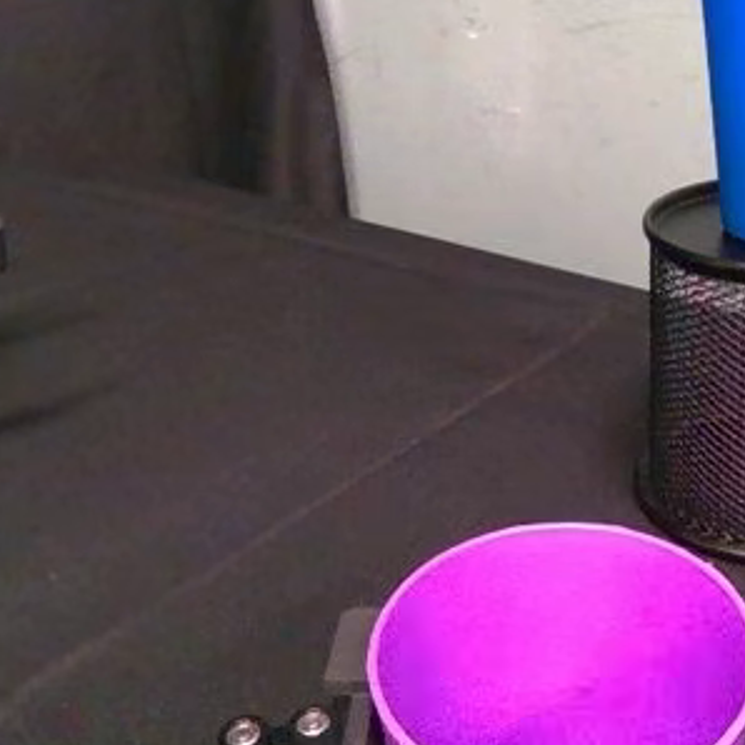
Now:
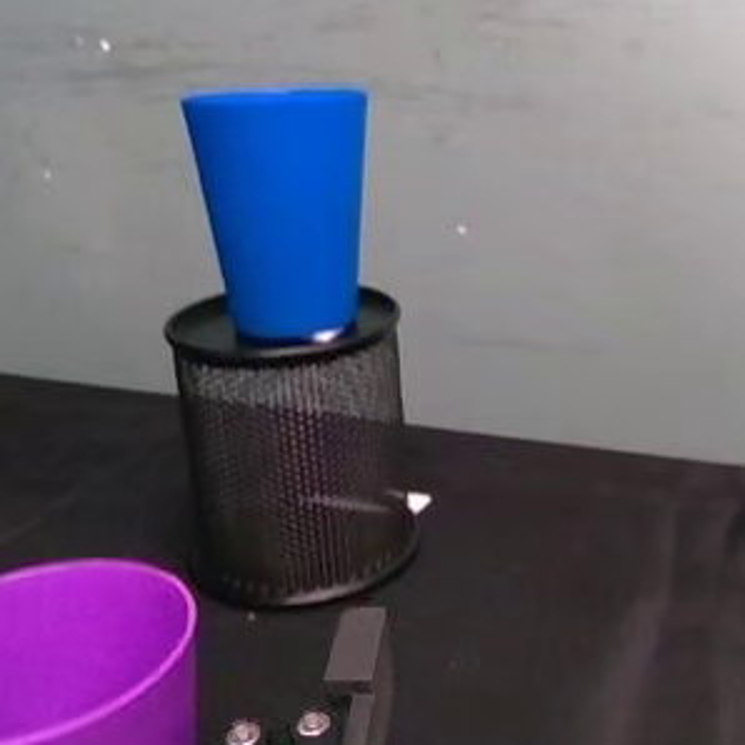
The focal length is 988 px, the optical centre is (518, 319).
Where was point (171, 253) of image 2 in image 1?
[589, 122]
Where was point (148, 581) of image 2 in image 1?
[667, 564]
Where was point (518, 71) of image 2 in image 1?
out of view
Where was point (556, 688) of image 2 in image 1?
out of view
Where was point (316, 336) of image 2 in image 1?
out of view
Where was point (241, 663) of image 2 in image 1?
hidden
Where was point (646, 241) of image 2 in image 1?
out of view
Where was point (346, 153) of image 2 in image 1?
out of view
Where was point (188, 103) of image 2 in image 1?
out of view
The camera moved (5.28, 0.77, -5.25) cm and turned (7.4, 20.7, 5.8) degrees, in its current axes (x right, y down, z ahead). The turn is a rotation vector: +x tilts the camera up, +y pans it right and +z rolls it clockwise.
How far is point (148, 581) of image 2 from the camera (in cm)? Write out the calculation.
Same point in image 1: (667, 564)
Lens distortion: small
With the camera's turn undone = (667, 564) rotated by (-7.4, -20.7, -5.8) degrees = (337, 709)
Parallax in x = 337 − 148 = 189 px
Pixels from centre = 337 − 518 = -181 px
Depth = (focal length × move right − pixels from centre × move ahead) ÷ parallax = (988 × 5.28 − (-181) × (-5.25)) ÷ 189 = (5216.64 − 950.25) ÷ 189 = 4266.39 ÷ 189 = 22.6 cm
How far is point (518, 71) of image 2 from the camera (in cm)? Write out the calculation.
Same point in image 1: out of view, so can't triangulate
Depth ≈ 72.0 cm
